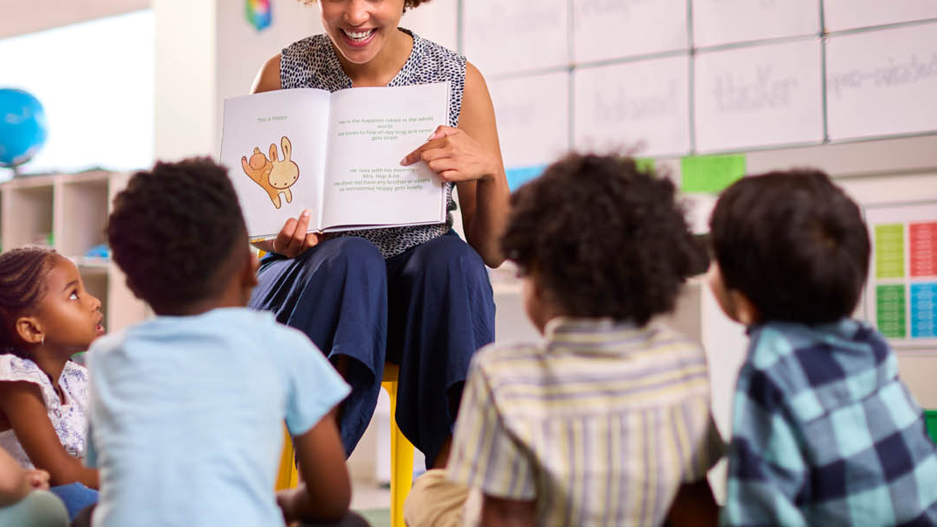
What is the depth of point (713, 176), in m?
2.752
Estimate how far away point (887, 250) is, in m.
2.518
